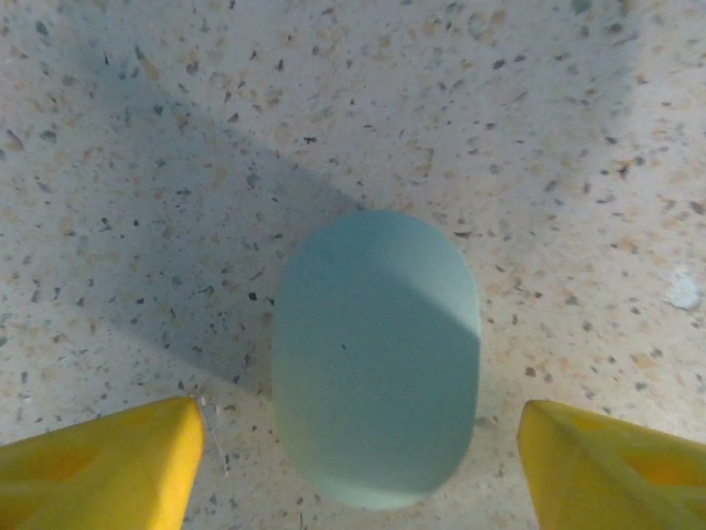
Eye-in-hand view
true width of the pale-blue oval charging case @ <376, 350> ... 4.0 centimeters
